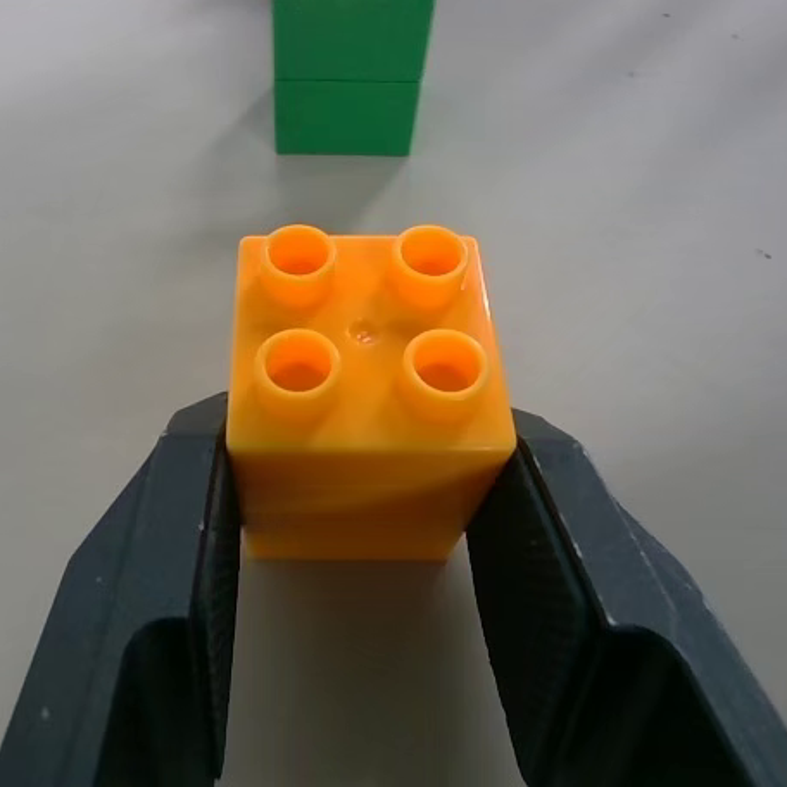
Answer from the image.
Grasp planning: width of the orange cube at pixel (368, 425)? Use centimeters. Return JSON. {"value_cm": 3.2}
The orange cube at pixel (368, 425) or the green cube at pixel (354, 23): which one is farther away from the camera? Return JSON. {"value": "green cube"}
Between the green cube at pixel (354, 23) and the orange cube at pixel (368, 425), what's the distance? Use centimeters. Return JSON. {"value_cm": 9.7}
